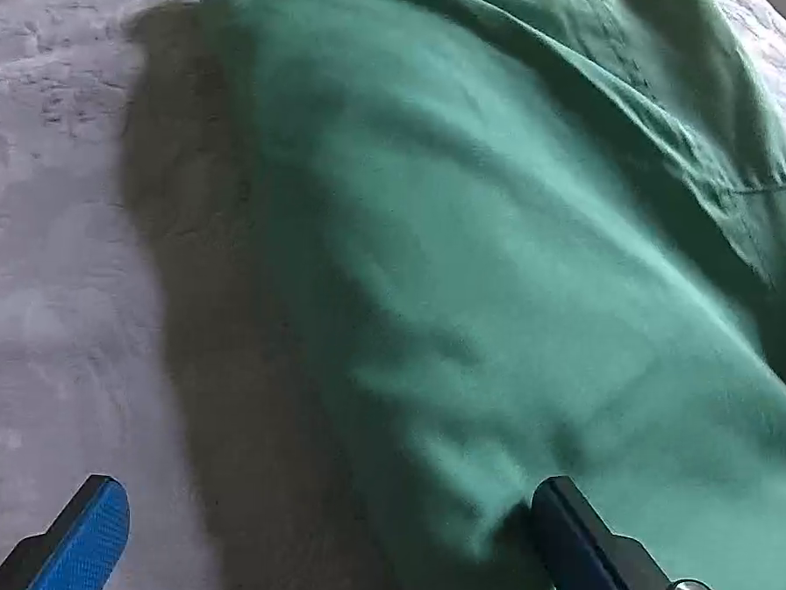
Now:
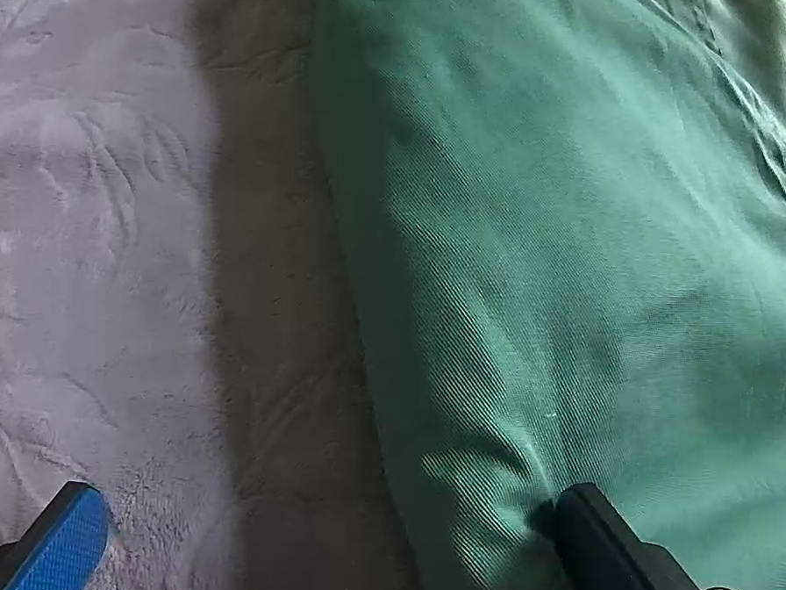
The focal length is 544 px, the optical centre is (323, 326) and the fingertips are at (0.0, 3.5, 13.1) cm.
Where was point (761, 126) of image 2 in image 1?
[693, 172]
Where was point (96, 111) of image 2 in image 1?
[70, 299]
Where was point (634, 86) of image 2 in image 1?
[559, 162]
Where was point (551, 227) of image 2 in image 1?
[500, 349]
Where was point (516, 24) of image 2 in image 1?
[426, 132]
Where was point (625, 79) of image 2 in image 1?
[548, 158]
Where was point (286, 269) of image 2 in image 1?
[273, 432]
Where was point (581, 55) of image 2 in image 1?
[498, 148]
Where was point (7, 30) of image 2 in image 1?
out of view
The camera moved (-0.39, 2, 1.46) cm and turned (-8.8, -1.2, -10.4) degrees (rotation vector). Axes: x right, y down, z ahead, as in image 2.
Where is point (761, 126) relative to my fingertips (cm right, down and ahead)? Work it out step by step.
Same point in image 1: (693, 172)
Lens distortion: too large to triangulate
Depth ≈ 16.4 cm
Right of the camera ≈ 18.8 cm
Down from the camera ≈ -8.6 cm
From the fingertips = (right, down, depth) − fingertips = (18.8, -8.6, 16.4) − (0.0, 3.5, 13.1) = (18.8, -12.1, 3.3) cm
Between the fingers? no
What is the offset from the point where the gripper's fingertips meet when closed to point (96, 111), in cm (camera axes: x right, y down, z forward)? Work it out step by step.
Same point in image 1: (70, 299)
Lens distortion: too large to triangulate
Depth ≈ 16.5 cm
Right of the camera ≈ -7.8 cm
Down from the camera ≈ -7.4 cm
From the fingertips = (right, down, depth) − fingertips = (-7.8, -7.4, 16.5) − (0.0, 3.5, 13.1) = (-7.8, -10.9, 3.4) cm
Between the fingers? no
